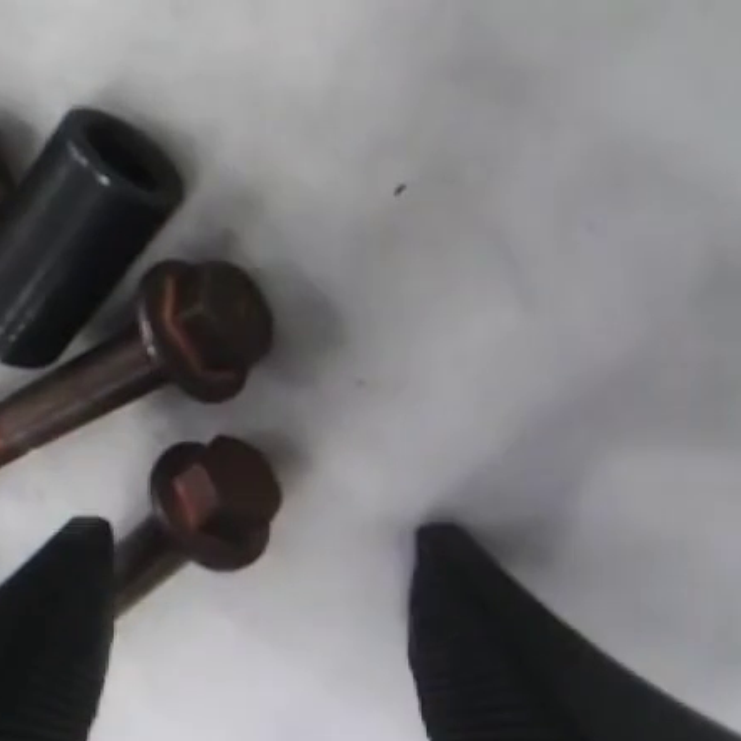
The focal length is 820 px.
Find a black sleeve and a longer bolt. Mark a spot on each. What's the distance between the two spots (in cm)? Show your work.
Black sleeve: at (61, 235), depth ≈ 10.4 cm
Longer bolt: at (86, 392), depth ≈ 11.9 cm
Difference in the image plane ≈ 2.0 cm
Depth difference = 11.9 - 10.4 = 1.5 cm
Straight-line distance = sqrt(difference in the image plane^2 + depth difference^2) = sqrt(2.0^2 + 1.5^2) = 2.5 cm
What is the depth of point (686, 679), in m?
0.12
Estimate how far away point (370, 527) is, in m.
0.12
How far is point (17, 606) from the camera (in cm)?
9.2
